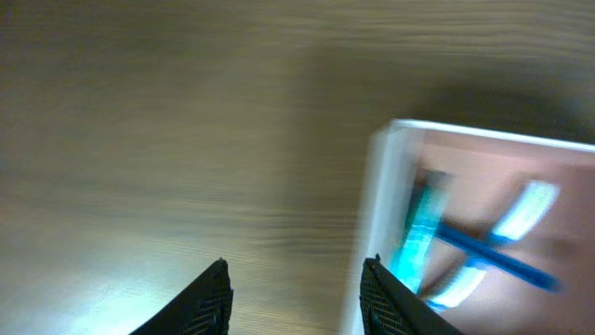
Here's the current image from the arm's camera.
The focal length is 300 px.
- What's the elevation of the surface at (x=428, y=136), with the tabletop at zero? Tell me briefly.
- Its height is 0.0 centimetres.
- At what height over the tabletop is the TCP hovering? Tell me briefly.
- The drop is 15.4 centimetres.
